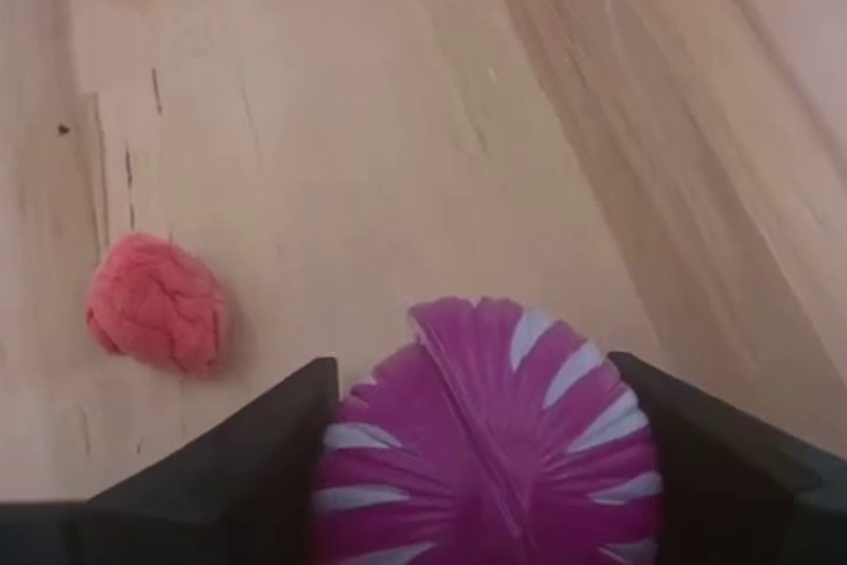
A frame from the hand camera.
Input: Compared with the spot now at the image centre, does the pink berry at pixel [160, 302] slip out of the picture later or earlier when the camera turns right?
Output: earlier
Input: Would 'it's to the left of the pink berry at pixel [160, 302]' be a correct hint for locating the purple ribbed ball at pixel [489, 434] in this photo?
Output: no
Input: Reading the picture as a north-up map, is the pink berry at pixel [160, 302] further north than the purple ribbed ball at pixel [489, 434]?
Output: yes
